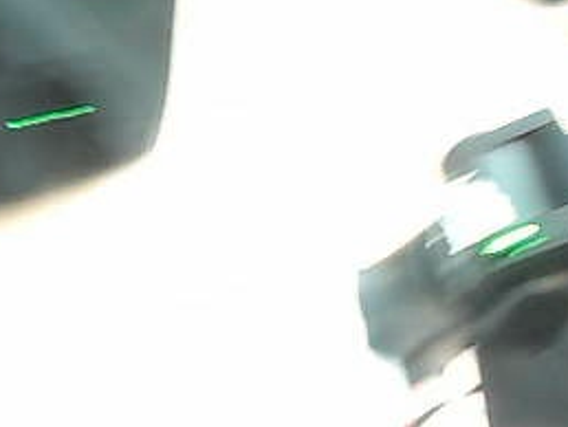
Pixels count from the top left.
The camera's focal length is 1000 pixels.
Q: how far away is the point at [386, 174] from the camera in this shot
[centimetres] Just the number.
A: 58.7
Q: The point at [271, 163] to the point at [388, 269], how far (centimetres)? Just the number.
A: 8.6
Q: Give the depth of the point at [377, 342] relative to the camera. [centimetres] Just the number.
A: 50.0
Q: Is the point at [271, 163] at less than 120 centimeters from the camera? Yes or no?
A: yes
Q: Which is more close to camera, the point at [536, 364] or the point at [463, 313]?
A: point at [463, 313]
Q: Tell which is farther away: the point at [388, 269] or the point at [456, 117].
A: point at [456, 117]
